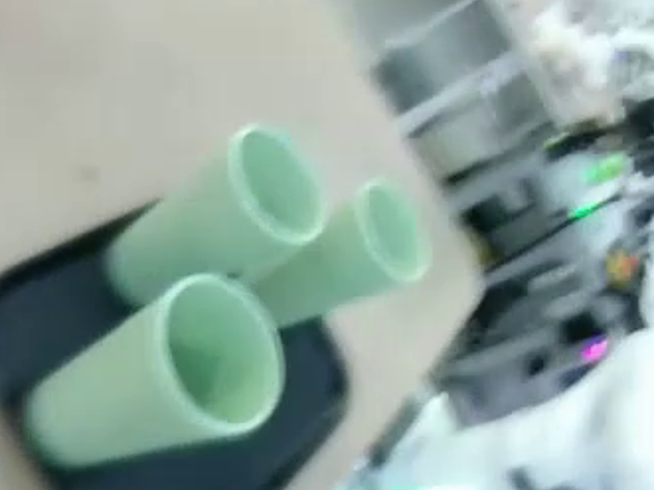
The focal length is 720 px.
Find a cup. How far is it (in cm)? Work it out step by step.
Position in the image: (115, 402)
Edge pixels: (114, 330), (197, 444)
Size in pixels = sqrt((197 - 114)^2 + (444 - 330)^2) = 141 px
Real size ≈ 7.7 cm
Distance from the camera = focal length * real size / size in pixels = 720 * 7.7 / 141 = 39.3 cm
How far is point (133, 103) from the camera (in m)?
0.636
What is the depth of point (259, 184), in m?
0.512
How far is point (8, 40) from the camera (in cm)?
56.0
